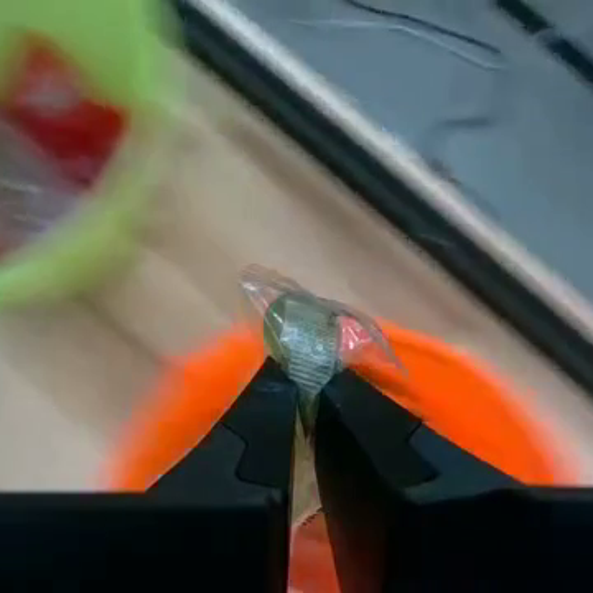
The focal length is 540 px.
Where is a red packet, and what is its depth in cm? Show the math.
Pixel: (71, 124)
Edge pixels: (31, 137), (83, 84)
Span in the image = sqrt((83 - 31)^2 + (137 - 84)^2) = 74 px
Real span ≈ 3.5 cm
Depth = focal length * real span / span in the image = 540 * 3.5 / 74 = 25.5 cm
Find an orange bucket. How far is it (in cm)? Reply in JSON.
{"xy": [203, 373], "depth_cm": 15.3}
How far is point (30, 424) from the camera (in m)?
0.253
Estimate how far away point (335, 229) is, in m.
0.287
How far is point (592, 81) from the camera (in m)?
1.397
